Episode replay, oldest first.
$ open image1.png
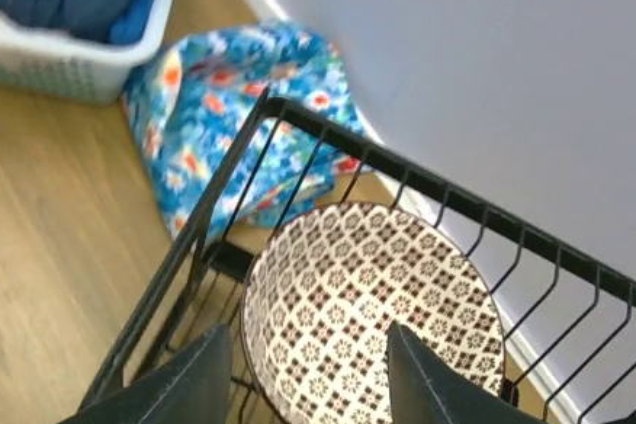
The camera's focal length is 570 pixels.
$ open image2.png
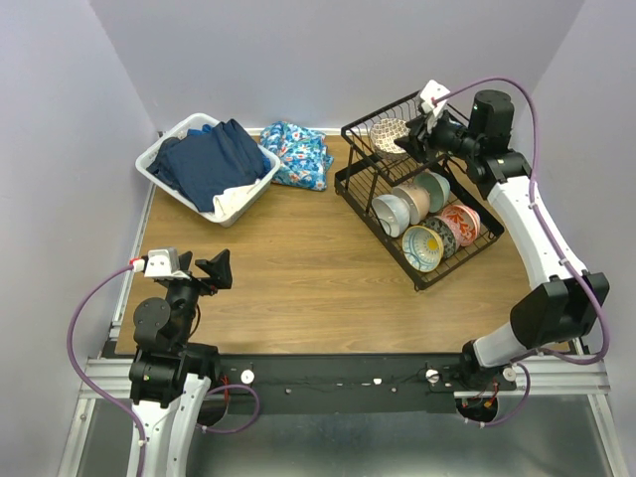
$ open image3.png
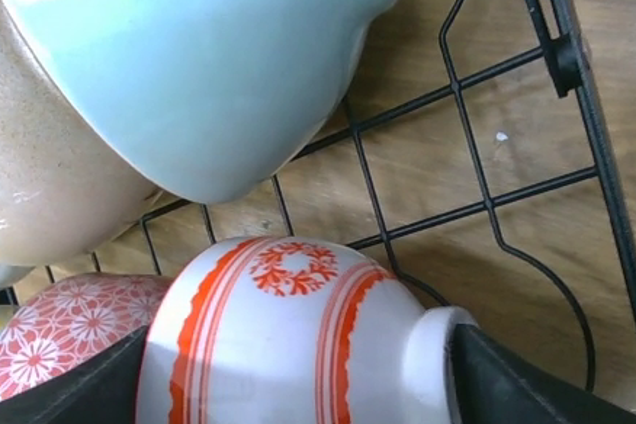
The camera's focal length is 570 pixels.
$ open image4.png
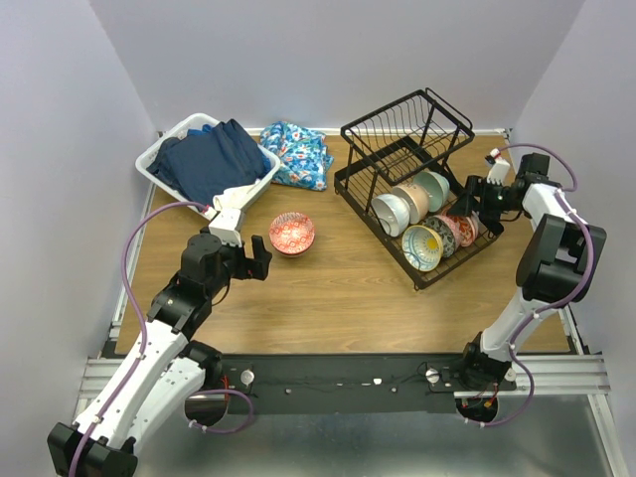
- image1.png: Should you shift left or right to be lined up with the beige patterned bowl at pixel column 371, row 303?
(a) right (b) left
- (a) right
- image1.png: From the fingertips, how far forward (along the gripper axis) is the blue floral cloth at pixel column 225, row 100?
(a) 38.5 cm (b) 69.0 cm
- (a) 38.5 cm
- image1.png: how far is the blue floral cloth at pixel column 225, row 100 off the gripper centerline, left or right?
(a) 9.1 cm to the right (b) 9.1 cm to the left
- (b) 9.1 cm to the left
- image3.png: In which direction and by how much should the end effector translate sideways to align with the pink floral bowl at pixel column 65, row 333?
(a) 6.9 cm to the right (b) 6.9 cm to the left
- (b) 6.9 cm to the left
